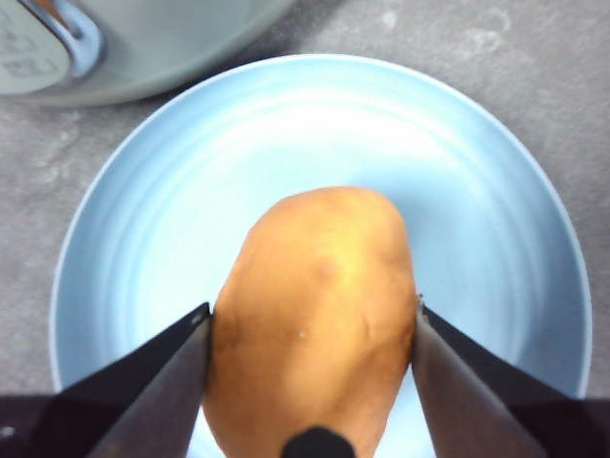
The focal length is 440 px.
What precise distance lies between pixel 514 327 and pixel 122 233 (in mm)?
169

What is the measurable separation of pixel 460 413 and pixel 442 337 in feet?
0.058

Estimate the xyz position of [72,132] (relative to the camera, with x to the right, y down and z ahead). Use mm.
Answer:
(-117, -49, 225)

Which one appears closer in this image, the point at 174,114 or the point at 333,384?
the point at 333,384

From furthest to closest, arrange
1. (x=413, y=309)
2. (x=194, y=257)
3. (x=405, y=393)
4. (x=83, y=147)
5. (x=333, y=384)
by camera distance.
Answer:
1. (x=83, y=147)
2. (x=194, y=257)
3. (x=405, y=393)
4. (x=413, y=309)
5. (x=333, y=384)

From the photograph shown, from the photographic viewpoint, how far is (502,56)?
20.7 centimetres

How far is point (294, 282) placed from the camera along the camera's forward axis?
106mm

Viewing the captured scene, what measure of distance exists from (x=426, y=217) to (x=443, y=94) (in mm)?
51

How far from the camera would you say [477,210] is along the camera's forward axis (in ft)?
0.611

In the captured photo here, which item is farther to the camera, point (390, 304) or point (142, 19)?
point (142, 19)

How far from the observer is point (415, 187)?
0.194m

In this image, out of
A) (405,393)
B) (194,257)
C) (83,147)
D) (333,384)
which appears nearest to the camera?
(333,384)

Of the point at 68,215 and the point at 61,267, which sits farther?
the point at 68,215

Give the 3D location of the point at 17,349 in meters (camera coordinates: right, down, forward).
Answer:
(-0.132, 0.055, 0.205)

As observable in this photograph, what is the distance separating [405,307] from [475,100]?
5.16 inches

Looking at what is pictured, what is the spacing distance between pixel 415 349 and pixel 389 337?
0.052 ft

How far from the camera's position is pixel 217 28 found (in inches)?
6.86

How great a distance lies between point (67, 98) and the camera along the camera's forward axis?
0.183 m

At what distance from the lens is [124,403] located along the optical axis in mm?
79

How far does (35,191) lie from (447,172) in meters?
0.196

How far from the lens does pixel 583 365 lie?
0.497 feet

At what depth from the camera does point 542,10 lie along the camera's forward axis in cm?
20.9

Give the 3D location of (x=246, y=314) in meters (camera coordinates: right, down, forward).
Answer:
(-0.014, 0.021, 0.108)
